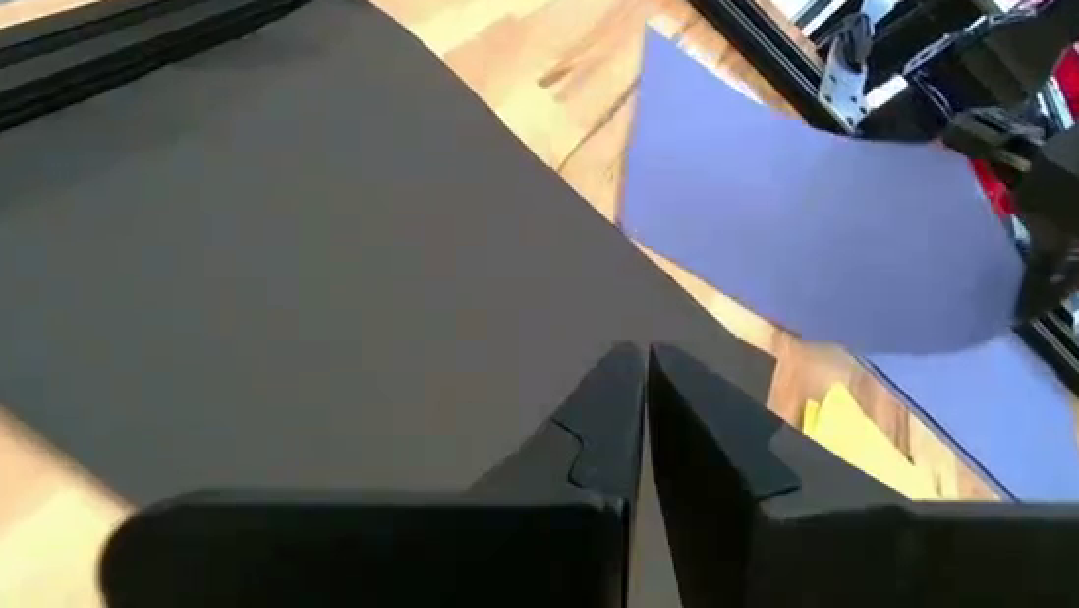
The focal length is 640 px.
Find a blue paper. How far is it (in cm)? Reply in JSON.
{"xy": [763, 182], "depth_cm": 47.6}
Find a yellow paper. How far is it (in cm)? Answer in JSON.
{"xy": [842, 427], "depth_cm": 39.6}
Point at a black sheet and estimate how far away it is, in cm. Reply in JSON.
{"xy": [295, 290], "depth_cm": 23.3}
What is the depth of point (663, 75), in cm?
48.6
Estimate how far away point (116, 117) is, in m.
0.22
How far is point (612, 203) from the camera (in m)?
0.37
